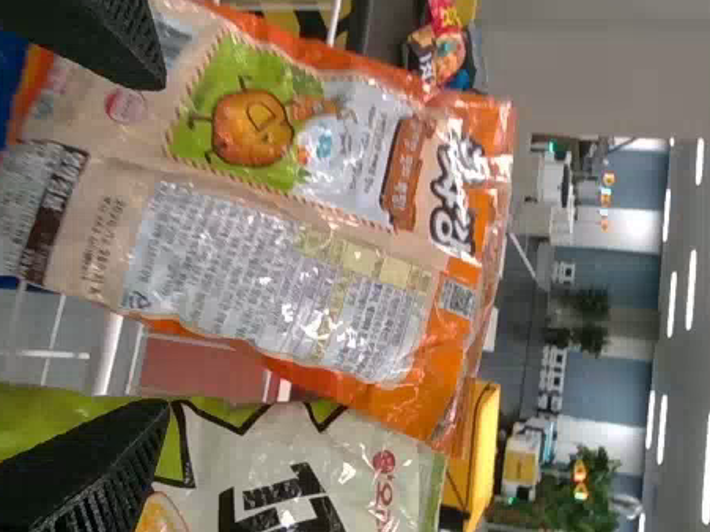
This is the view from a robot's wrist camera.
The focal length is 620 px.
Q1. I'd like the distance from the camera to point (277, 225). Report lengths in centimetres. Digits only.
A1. 24.3

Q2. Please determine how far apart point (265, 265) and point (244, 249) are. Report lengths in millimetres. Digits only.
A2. 10

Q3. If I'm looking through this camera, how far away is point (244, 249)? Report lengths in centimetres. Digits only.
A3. 23.8

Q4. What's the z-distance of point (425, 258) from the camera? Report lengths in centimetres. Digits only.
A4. 25.7

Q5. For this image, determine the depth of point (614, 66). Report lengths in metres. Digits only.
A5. 1.619

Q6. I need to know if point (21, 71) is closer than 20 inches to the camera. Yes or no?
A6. yes

